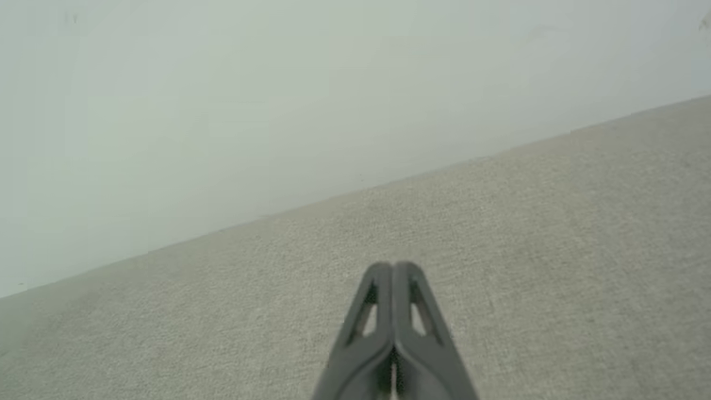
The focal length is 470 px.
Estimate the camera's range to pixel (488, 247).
30.0 cm.
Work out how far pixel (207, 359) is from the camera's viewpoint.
29.7 cm.
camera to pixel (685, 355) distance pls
18.7 cm.
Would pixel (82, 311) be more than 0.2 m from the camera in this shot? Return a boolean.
True
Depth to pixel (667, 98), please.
58.3 cm.
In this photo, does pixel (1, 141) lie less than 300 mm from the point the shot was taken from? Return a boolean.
False
